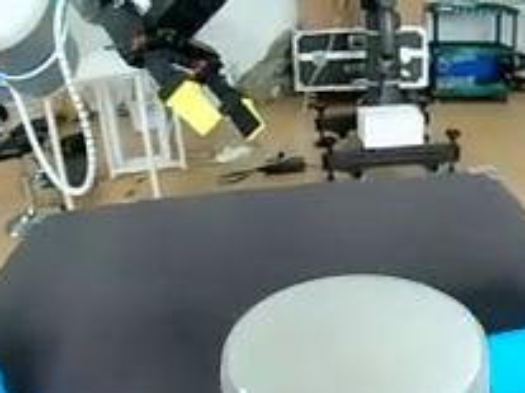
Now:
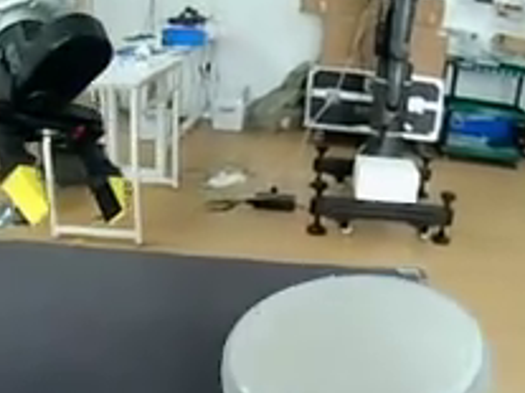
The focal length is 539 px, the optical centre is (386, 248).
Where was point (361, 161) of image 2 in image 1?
[364, 112]
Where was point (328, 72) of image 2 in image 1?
[314, 35]
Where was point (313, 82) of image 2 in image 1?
[298, 48]
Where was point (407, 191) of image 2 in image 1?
[413, 134]
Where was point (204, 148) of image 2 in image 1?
hidden
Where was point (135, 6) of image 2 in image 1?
hidden
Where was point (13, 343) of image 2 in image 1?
[140, 283]
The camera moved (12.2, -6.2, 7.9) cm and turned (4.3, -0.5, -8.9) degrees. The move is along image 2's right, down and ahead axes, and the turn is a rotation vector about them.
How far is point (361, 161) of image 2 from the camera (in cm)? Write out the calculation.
Match in image 1: (364, 112)
Lens distortion: small
Corrected for the turn = (364, 112) rotated by (-4.3, 0.5, 8.9) degrees = (387, 153)
Shift in x = 387 - 361 = 26 px
Pixels from centre = 387 - 386 = 1 px
Depth = (focal length · move right - pixels from centre · move ahead) / shift = (539 · 12.2 - 1 · 7.9) / 26 = (6575.8 - 7.9) / 26 = 6567.9 / 26 = 252.6 cm
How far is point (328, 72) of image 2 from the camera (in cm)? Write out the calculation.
Match in image 1: (314, 35)
Lens distortion: too large to triangulate
Depth by eye ≈ 361.9 cm
